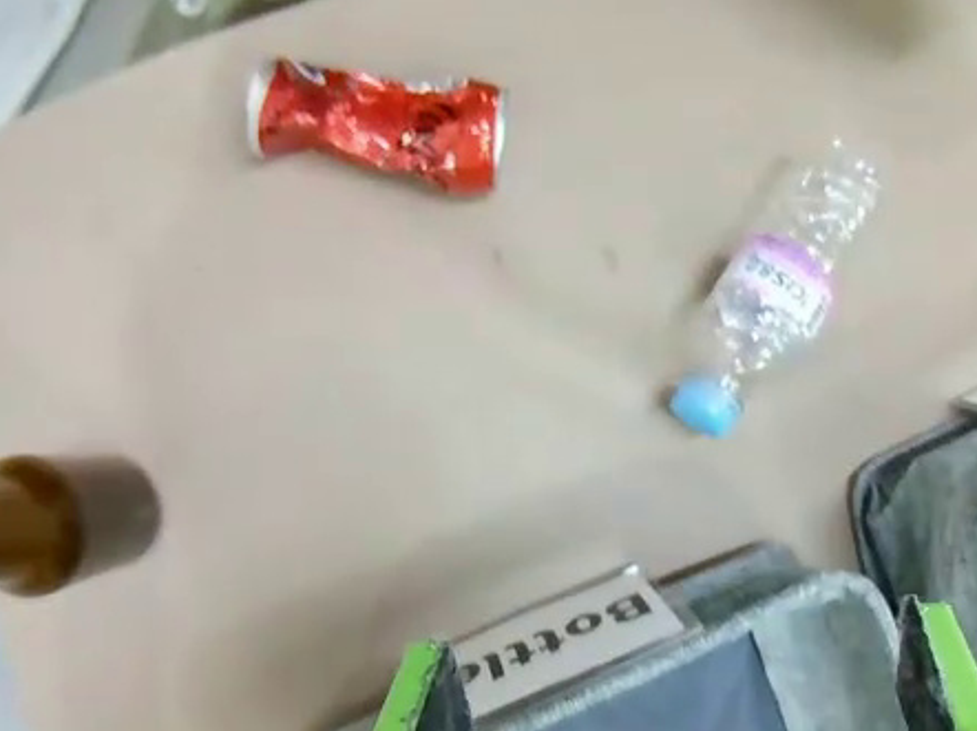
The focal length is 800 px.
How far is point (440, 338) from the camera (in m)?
0.39
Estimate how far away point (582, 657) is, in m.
0.33
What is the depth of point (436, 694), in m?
0.12
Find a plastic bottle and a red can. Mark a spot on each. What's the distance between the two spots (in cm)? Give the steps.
Plastic bottle: pixel (770, 301), depth ≈ 36.1 cm
Red can: pixel (432, 131), depth ≈ 35.0 cm
Gap in the image plane ≈ 17.5 cm
Depth gap = 36.1 - 35.0 = 1.1 cm
Total distance = √(gap in the image plane² + depth gap²) = √(17.5² + 1.1²) = 17.5 cm
